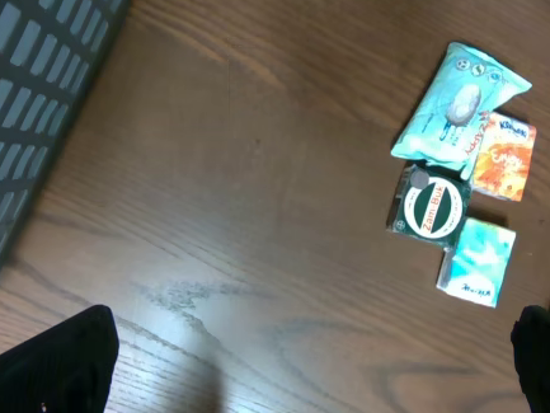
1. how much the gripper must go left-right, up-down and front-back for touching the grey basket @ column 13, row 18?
0.152 meters left, 0.057 meters up and 0.153 meters forward.
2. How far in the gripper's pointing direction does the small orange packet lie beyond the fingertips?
0.287 meters.
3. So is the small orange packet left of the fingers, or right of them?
Right.
